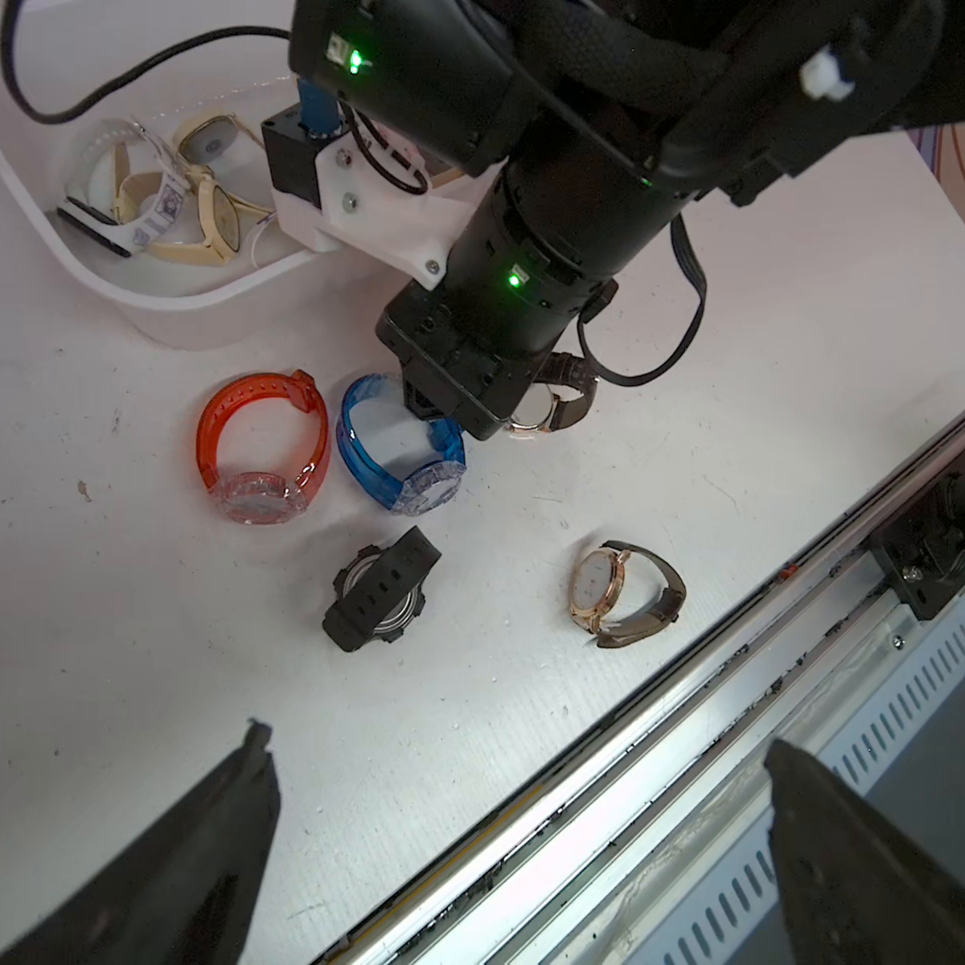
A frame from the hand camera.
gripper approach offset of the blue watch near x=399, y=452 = 8.9 in
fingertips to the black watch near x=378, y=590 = 6.1 in
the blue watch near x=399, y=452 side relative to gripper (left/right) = Left
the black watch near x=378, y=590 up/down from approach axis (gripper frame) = Down by 2.5 in
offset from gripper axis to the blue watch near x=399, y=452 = Left by 2.7 in and down by 1.7 in
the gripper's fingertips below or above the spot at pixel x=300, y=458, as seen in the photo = Below
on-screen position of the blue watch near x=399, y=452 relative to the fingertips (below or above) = Above
